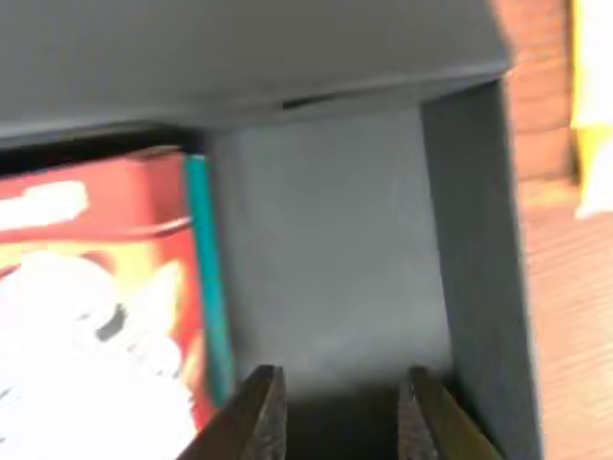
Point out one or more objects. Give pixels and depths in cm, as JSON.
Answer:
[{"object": "floor", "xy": [321, 238], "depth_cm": 25.1}]

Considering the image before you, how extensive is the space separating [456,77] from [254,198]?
110mm

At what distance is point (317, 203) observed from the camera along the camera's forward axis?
249 mm

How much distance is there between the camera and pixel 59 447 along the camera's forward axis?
0.518ft

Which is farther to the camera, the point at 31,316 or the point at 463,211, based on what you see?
the point at 463,211

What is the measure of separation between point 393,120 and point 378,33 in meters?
0.083

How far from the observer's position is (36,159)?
0.563 ft

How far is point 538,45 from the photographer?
0.846ft

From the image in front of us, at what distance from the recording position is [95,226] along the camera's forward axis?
0.151 metres

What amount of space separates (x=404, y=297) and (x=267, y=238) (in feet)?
0.243

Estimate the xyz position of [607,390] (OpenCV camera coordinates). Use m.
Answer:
(0.170, 0.090, 0.292)

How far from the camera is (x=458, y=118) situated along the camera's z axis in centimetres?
21.1

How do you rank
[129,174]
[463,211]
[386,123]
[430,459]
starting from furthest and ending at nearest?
[386,123], [463,211], [129,174], [430,459]

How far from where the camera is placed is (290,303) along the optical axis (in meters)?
0.253

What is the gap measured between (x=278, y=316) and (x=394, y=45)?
0.138m

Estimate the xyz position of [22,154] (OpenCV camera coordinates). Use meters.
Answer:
(-0.088, -0.024, 0.169)

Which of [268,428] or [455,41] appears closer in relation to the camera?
[268,428]

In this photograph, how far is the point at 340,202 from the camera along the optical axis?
25.0cm
